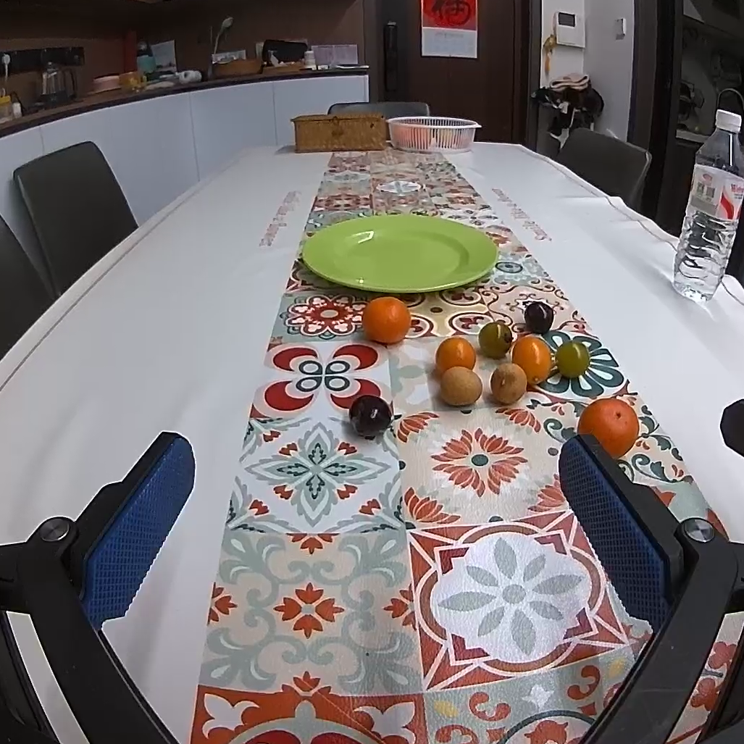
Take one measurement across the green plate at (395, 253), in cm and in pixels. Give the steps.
True size ≈ 21.7 cm
Opposite edges: (302, 253), (497, 253)
Apparent size = 497 - 302 = 195 px
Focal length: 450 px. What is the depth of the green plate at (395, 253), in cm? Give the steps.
Distance from the camera = focal length × true size / apparent size = 450 × 21.7 / 195 = 50.1 cm
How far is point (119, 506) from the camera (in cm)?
7.2
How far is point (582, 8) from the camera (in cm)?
193.6
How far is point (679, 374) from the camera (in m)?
0.32
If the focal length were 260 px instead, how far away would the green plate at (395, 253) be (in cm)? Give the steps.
Distance from the camera = focal length × true size / apparent size = 260 × 21.7 / 195 = 28.9 cm
